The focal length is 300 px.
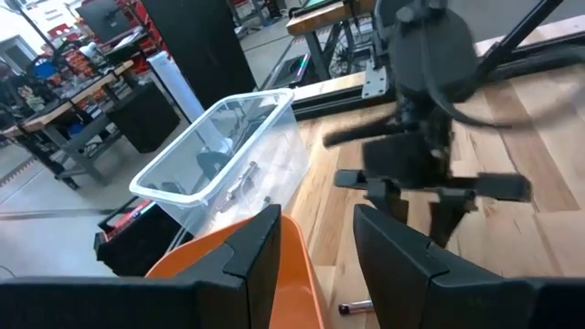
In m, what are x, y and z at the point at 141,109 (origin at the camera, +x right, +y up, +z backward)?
(-1.729, 0.653, -3.317)

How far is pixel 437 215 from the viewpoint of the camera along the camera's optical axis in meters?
0.276

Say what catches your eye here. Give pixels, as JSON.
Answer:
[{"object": "clear bin", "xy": [219, 156]}]

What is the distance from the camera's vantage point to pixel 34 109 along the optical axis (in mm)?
3022

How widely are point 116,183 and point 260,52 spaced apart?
2535mm

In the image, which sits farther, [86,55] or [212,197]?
[86,55]

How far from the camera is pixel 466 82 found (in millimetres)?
212

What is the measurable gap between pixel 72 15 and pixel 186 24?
2.150m

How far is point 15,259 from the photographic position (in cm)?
262.2

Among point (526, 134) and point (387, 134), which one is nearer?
point (387, 134)

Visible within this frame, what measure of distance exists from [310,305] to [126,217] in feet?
5.088

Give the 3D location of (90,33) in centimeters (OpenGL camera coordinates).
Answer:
(-255.0, 167.5, -366.4)

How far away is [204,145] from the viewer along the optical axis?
53.7 cm

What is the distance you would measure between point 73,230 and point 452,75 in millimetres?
3267

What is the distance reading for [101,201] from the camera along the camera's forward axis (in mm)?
2877

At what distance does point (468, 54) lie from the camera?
0.702 feet

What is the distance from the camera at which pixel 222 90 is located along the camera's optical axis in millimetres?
3142

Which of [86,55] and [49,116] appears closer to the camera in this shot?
[49,116]
